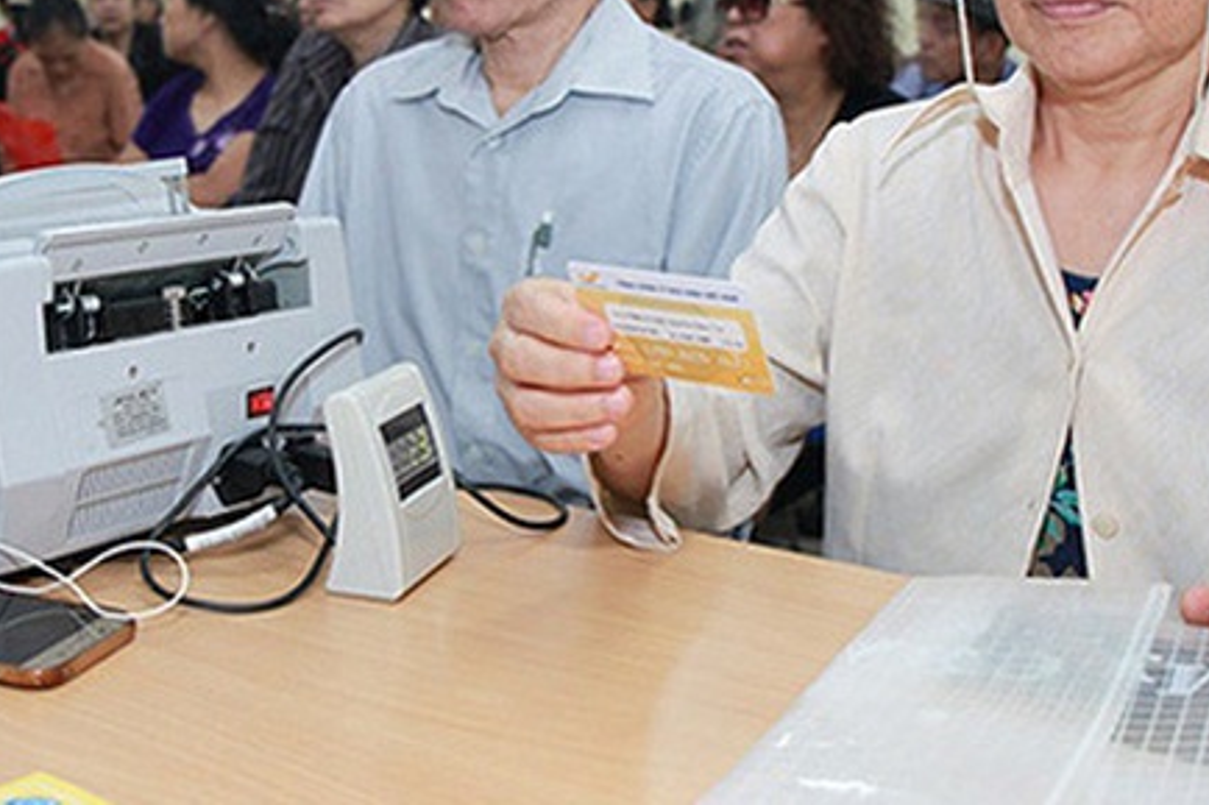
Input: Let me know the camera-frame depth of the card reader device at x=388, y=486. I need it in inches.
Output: 52.3 in
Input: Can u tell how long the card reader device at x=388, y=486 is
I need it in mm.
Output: 129 mm
